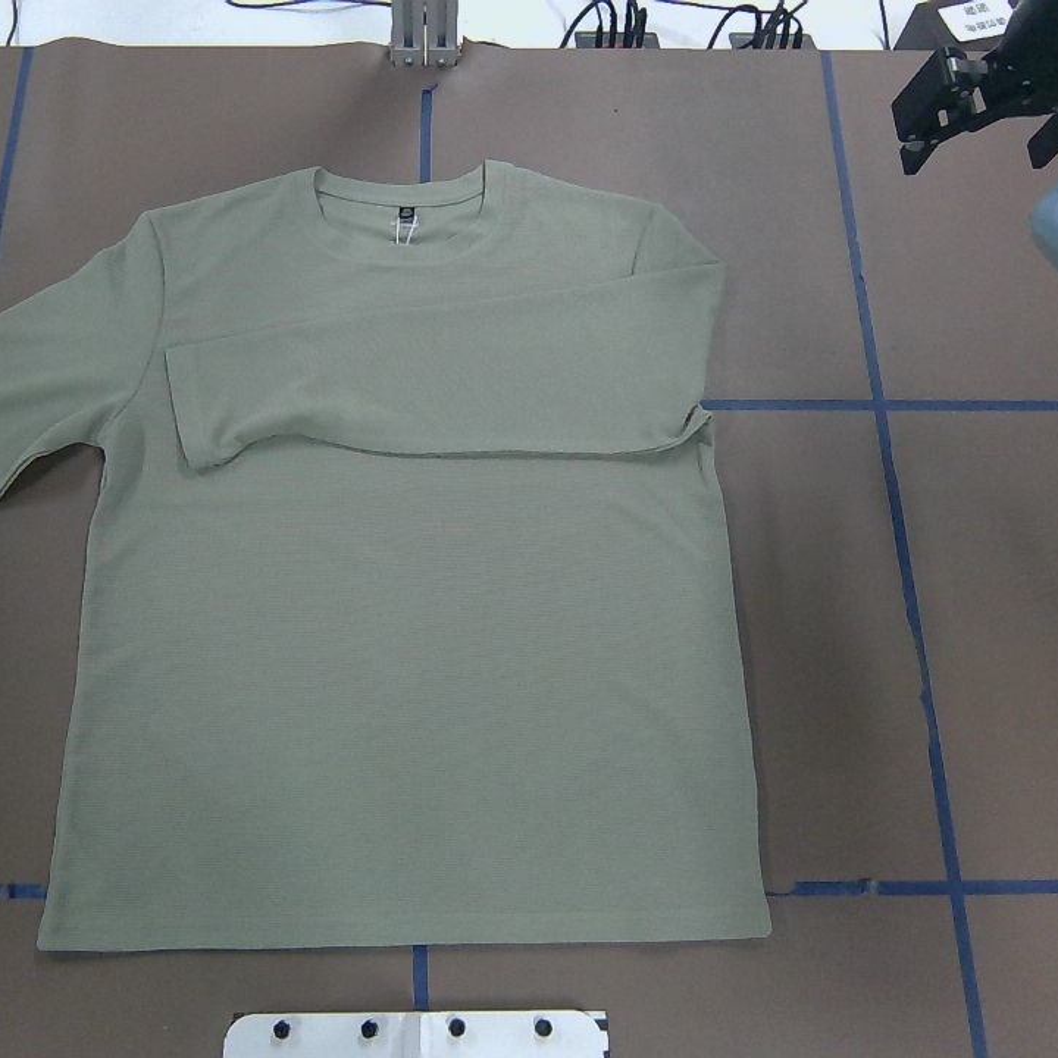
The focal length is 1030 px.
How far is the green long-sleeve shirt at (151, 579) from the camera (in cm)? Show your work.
Real span ≈ 63.5 cm
Opposite edges: (143, 210), (159, 948)
Span in pixels = √((159 − 143)² + (948 − 210)²) = 738 px
Depth = focal length × real span ÷ span in pixels = 1030 × 63.5 ÷ 738 = 88.6 cm
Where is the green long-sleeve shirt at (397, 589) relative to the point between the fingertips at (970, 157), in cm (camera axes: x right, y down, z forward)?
-40.7, 31.0, 11.5
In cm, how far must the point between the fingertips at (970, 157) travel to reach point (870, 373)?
22.6
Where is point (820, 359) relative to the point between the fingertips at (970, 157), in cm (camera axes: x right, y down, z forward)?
-3.3, 10.8, 20.0
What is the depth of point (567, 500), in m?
0.863
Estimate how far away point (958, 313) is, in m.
0.936
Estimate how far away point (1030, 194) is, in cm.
98.6
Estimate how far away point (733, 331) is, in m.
0.930
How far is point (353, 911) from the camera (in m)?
0.746
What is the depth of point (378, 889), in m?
0.751
